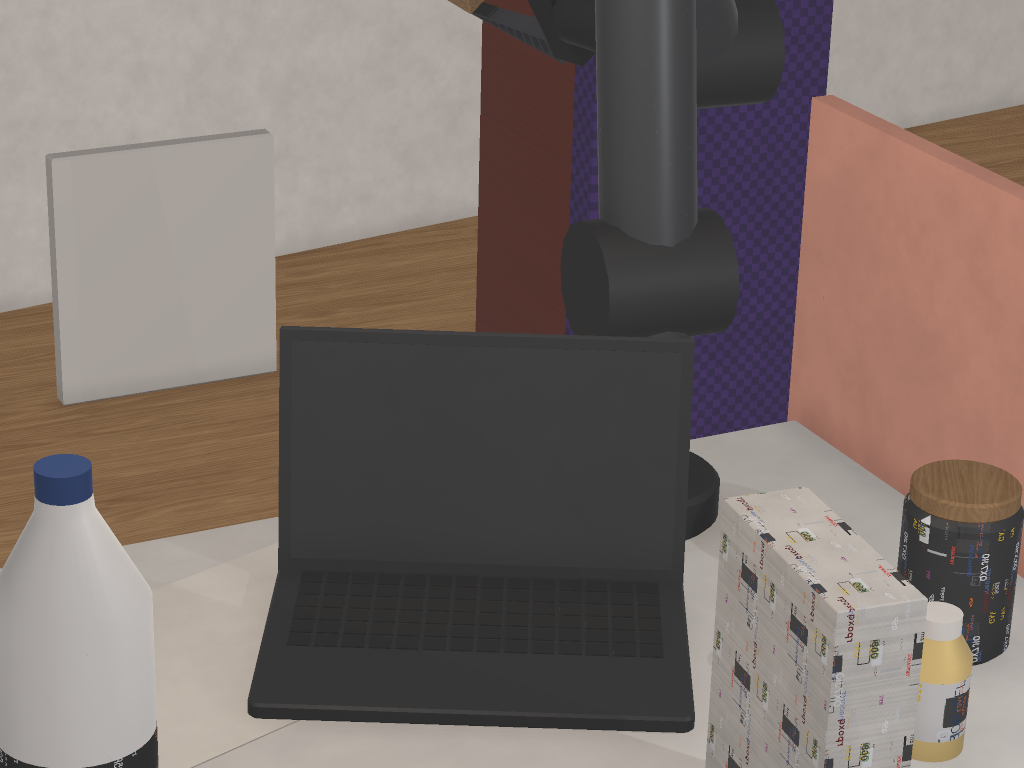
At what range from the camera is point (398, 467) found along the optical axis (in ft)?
5.926

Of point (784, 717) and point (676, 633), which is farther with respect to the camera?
point (676, 633)

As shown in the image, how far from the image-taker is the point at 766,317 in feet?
12.072

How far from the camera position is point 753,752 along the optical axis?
1.491 metres

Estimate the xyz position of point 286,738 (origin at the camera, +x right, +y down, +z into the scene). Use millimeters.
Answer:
(-149, 235, 1631)

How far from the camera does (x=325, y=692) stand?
1662 millimetres

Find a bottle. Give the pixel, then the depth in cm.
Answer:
[942,686], 160.3 cm

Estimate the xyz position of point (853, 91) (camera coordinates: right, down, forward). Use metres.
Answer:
(0.806, -0.690, 5.819)

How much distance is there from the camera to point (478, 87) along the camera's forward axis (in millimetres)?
5176

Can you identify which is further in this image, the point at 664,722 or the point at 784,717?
the point at 664,722

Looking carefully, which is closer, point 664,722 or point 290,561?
point 664,722

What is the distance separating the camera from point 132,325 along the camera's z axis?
4.299 metres

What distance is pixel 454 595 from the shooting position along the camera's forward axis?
5.889ft

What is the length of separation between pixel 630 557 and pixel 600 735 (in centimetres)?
20.7

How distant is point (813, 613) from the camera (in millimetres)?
1389

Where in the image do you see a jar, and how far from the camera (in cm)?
(965,546), 170.0 cm

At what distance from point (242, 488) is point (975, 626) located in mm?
2412

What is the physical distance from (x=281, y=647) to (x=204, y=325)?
268.8 centimetres

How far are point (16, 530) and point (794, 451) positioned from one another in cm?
205.2
